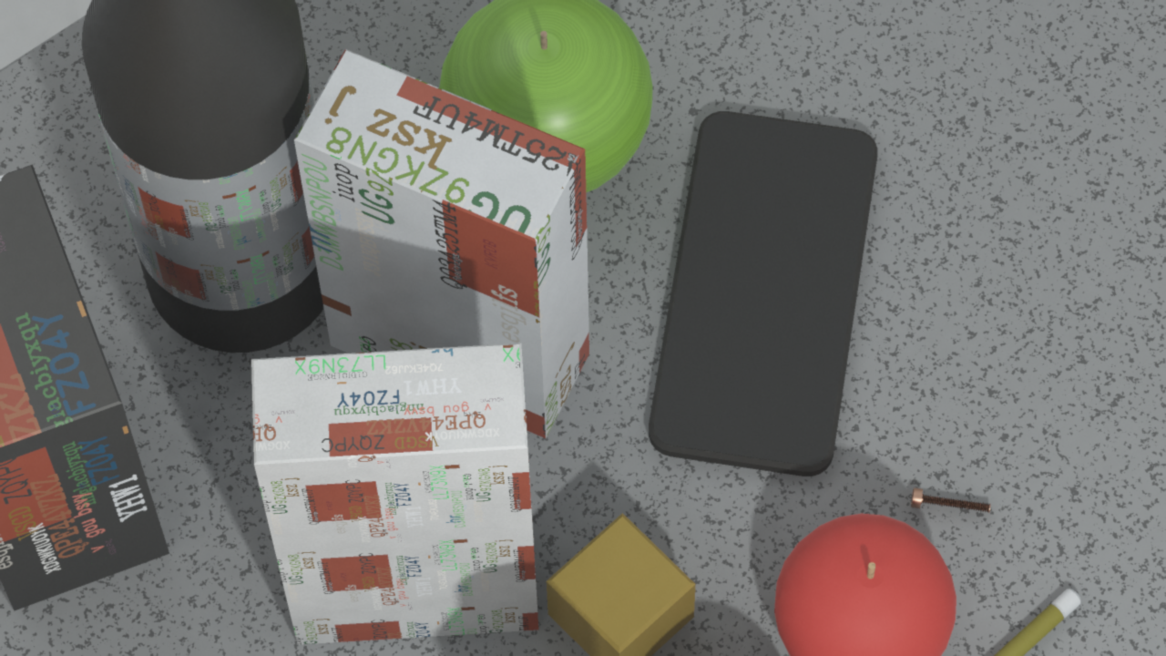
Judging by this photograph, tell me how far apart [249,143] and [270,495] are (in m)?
0.126

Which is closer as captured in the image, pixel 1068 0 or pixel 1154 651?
pixel 1154 651

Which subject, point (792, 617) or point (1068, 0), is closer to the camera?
point (792, 617)

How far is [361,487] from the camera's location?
1241 mm

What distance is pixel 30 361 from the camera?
1.268 metres

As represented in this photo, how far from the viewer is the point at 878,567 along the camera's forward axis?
1.325 m

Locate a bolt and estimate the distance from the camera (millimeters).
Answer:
(946,502), 1396 millimeters

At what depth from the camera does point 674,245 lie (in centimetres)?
144.6

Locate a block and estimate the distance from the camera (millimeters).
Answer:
(620, 594), 1346 millimeters

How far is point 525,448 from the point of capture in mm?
1218

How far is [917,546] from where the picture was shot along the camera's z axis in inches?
52.62

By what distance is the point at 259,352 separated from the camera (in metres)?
1.429

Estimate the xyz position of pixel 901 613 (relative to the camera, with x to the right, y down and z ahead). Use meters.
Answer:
(0.114, 0.102, 1.322)

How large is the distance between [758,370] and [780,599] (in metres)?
0.110

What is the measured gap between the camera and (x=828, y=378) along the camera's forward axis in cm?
141.4

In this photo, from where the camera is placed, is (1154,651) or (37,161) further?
(37,161)

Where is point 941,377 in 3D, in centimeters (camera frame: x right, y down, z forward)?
(13.8, 1.9, 142.2)

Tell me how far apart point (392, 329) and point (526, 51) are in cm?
11.7

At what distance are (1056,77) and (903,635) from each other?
27.0cm
